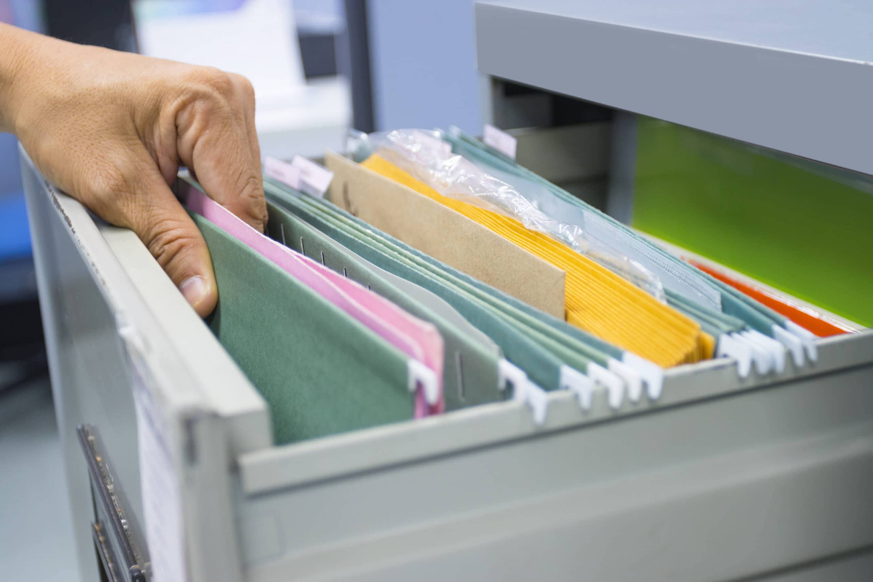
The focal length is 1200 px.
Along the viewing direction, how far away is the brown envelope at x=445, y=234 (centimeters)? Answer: Around 98 centimeters.
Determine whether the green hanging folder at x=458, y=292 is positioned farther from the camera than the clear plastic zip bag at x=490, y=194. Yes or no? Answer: no
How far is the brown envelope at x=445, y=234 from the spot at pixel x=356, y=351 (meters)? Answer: roughly 0.26 meters
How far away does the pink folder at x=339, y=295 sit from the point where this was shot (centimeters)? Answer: Roughly 78 centimeters from the viewpoint.
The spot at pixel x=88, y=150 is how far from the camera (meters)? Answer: That's 1.00 meters.
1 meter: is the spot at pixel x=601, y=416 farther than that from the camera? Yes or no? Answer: no
